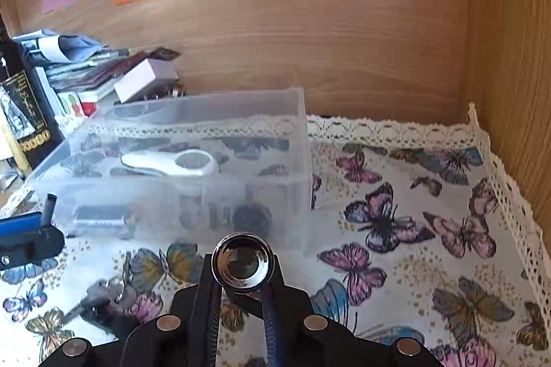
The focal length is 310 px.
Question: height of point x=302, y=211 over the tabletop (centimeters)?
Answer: 4.3 centimetres

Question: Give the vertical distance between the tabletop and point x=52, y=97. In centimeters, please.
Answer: 9.7 centimetres

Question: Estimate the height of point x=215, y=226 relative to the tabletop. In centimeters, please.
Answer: 2.4 centimetres

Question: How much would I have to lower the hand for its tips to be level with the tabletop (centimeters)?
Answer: 8.0 centimetres

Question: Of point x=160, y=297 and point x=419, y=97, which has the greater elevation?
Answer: point x=419, y=97

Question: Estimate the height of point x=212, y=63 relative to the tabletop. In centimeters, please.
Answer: 7.5 centimetres

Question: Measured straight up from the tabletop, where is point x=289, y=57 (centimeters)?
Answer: 7.9 centimetres

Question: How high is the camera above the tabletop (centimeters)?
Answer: 18.8 centimetres

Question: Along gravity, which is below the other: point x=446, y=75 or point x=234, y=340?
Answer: point x=234, y=340

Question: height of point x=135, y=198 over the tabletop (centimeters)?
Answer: 5.4 centimetres

